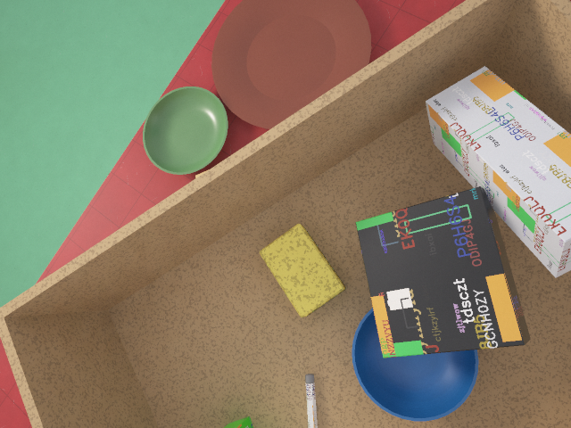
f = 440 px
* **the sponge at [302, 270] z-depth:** 0.51 m
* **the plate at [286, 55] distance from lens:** 0.60 m
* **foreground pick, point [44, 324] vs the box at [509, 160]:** the box at [509, 160]
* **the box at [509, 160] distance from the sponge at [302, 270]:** 0.25 m
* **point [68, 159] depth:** 1.75 m
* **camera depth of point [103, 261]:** 0.44 m
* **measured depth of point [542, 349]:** 0.47 m
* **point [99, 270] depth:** 0.46 m
